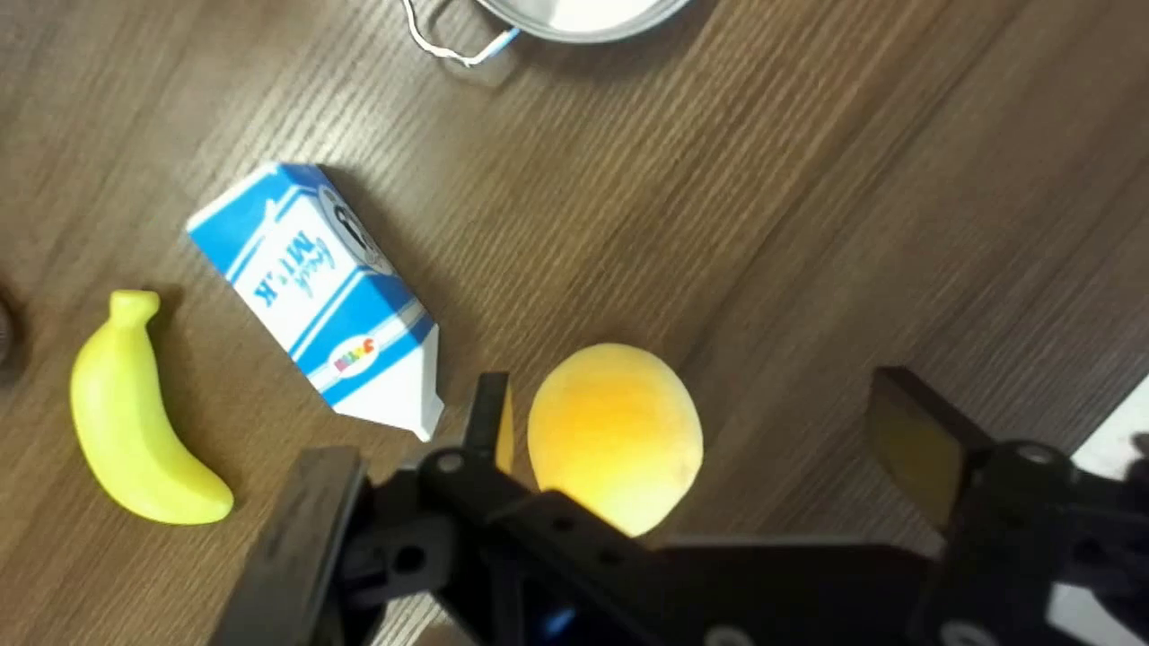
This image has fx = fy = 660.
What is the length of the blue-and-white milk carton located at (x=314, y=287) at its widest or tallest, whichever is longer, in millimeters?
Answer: 105 mm
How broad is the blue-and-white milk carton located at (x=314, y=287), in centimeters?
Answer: 4.6 cm
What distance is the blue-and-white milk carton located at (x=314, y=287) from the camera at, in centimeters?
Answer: 21.5 cm
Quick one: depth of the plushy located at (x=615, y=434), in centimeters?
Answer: 20.6 cm
